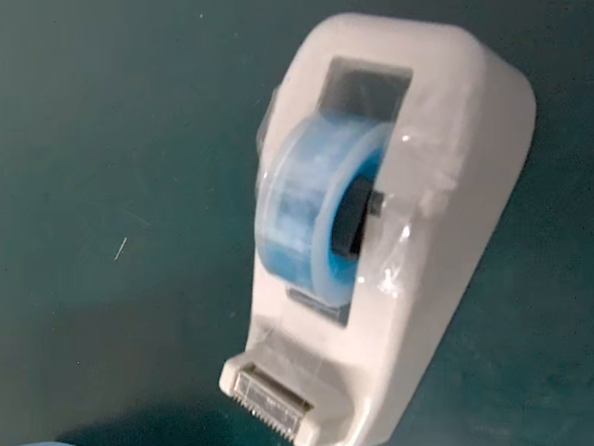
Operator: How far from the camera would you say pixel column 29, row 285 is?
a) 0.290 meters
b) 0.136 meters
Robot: a
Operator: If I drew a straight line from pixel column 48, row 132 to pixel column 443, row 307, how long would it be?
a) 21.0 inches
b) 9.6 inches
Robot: b
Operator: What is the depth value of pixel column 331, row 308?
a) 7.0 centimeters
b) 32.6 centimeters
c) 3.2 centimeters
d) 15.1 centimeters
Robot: d
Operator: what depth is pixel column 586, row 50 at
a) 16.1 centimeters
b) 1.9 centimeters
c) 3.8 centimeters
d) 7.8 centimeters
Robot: a
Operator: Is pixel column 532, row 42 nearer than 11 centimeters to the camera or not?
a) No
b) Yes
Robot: a
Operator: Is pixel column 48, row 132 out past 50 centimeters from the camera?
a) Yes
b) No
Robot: b
